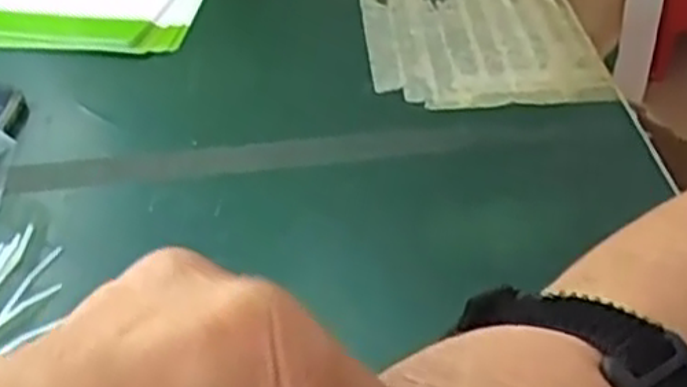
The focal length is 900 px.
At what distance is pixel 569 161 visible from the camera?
1.496 ft

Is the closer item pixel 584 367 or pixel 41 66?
pixel 584 367

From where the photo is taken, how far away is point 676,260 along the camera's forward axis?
0.271 meters

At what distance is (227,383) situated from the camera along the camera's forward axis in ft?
0.407

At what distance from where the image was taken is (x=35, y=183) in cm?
46.6

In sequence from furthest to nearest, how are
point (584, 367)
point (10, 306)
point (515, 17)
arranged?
point (515, 17) → point (10, 306) → point (584, 367)

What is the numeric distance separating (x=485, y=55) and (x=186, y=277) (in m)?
0.413

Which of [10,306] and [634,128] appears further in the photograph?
[634,128]

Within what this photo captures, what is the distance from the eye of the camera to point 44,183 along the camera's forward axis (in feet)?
1.530

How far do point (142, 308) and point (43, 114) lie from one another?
411mm

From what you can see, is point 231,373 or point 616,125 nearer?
point 231,373

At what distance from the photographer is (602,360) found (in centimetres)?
22.1

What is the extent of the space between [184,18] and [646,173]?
316mm

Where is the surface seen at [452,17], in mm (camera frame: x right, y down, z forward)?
(70, -113, 574)

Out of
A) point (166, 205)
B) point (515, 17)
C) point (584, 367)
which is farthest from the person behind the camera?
point (515, 17)

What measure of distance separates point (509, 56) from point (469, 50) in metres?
0.026

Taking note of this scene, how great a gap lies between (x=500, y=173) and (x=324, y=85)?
5.21 inches

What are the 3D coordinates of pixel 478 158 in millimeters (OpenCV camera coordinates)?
(68, -18, 455)

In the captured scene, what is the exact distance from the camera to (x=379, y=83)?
20.62 inches

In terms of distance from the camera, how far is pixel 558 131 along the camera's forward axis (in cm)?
47.9

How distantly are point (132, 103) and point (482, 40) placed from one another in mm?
216

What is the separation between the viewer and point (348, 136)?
0.489 m

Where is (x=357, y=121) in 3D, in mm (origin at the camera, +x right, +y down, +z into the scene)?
(8, -40, 501)
